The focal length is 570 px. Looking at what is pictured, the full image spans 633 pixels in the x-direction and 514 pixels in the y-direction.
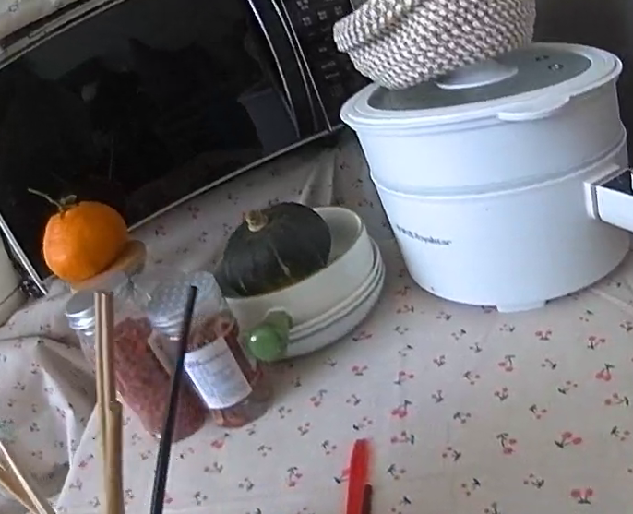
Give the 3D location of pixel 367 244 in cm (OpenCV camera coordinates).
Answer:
(4.4, -1.2, 50.2)

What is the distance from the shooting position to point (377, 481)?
348 millimetres

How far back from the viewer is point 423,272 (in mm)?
483

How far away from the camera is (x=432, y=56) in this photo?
0.406 metres

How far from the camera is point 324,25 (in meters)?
0.608

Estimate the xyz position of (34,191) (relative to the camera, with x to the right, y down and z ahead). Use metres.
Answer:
(-0.302, -0.087, 0.564)

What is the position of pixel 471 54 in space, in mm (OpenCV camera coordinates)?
(110, -158, 402)

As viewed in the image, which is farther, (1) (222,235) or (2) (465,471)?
(1) (222,235)

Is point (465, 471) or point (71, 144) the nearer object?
point (465, 471)

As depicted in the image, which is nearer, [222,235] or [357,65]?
[357,65]

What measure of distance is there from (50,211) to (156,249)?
5.40 inches

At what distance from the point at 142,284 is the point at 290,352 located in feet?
0.491

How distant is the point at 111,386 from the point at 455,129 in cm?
27.2

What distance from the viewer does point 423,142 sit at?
39.4 cm

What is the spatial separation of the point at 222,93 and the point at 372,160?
23.3 centimetres

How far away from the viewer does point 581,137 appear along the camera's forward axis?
0.369m

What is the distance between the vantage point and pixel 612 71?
0.371 metres

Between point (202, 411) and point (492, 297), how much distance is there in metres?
0.260

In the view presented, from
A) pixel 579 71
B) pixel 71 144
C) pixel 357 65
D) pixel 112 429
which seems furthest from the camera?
pixel 71 144

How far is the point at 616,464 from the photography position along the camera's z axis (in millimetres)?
291

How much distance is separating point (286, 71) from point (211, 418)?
1.235 feet

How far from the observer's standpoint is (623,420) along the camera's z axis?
31.6 centimetres

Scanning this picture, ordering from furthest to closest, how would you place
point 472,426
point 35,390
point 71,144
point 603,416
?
point 35,390 → point 71,144 → point 472,426 → point 603,416
